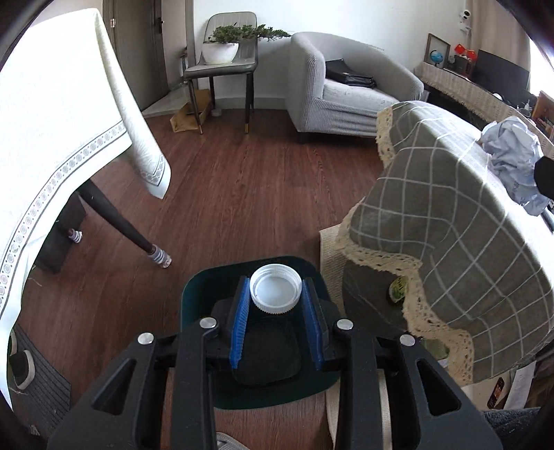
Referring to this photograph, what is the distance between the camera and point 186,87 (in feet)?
6.927

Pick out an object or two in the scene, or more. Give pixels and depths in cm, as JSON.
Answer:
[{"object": "white cap", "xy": [275, 290], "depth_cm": 12.9}, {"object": "dark bin", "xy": [193, 293], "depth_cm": 31.8}]

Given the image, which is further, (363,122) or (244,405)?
(363,122)

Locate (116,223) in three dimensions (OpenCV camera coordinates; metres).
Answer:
(-0.376, -0.015, 0.401)

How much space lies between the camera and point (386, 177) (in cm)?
23.1

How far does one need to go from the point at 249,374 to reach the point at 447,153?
0.574 metres

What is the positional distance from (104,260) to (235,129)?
104.1 cm

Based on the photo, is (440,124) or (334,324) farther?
(440,124)

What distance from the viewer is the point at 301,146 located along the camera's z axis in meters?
1.098

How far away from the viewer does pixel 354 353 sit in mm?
62

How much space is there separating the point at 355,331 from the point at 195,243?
683 mm

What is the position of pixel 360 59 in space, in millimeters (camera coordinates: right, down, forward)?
(557, -1113, 974)

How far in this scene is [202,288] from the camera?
1.111 ft

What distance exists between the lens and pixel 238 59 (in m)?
1.021

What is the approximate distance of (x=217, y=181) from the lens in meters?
0.887

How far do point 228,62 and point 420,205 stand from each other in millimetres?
1299

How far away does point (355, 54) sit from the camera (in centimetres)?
97.8

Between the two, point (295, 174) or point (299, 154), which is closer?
point (295, 174)
